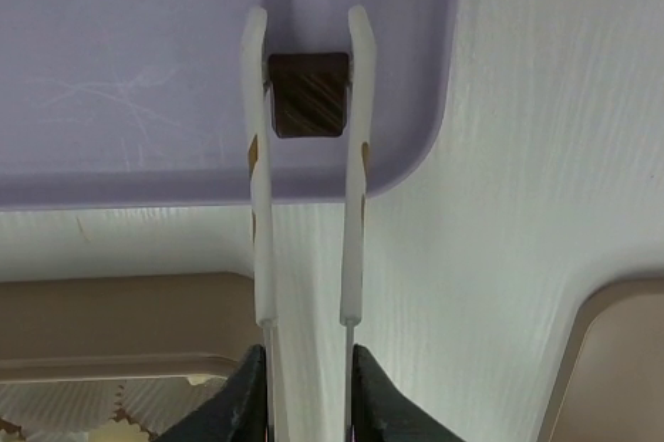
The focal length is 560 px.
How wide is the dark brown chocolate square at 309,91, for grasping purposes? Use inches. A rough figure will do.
1 inch.

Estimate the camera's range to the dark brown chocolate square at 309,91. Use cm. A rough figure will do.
18 centimetres.

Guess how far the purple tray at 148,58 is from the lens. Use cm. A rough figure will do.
19 centimetres.

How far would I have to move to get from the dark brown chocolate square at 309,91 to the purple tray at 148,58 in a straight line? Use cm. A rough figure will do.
6 centimetres.

